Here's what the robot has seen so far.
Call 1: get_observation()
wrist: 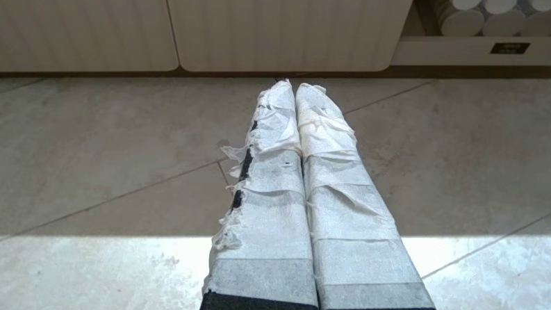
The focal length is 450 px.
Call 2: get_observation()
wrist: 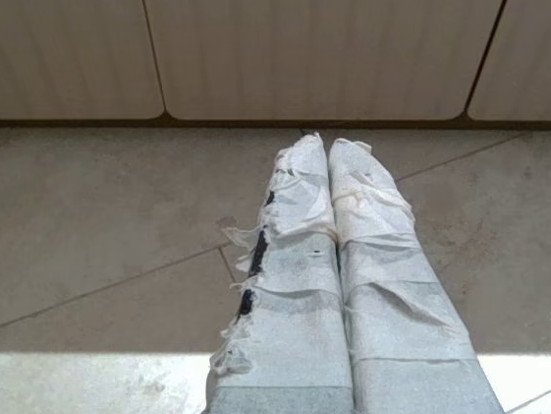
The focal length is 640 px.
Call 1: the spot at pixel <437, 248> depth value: 799 mm
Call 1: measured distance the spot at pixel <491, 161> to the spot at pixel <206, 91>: 593 mm
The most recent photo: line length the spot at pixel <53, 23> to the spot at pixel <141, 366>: 436 mm
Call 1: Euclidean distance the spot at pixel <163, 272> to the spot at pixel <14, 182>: 345 mm
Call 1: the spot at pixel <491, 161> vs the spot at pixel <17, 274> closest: The spot at pixel <17, 274>
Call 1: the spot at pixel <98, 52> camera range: 872 mm
